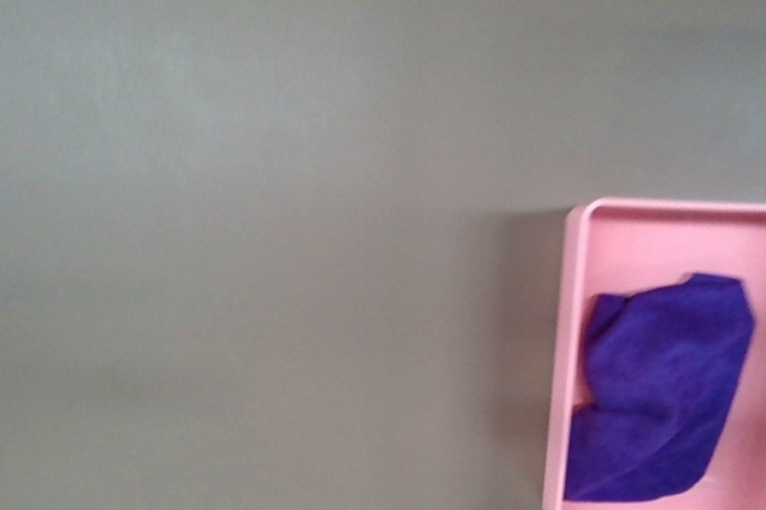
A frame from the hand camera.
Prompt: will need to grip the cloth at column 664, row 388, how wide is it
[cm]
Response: 13.5 centimeters wide.

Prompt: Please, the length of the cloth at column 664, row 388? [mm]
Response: 210 millimeters, roughly.

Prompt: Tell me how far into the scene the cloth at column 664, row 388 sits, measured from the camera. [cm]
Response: 52.6 centimeters, roughly.

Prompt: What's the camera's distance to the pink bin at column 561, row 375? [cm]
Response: The pink bin at column 561, row 375 sits about 50.3 centimeters away.

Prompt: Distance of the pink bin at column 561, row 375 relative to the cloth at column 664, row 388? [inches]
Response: About 4.0 inches.

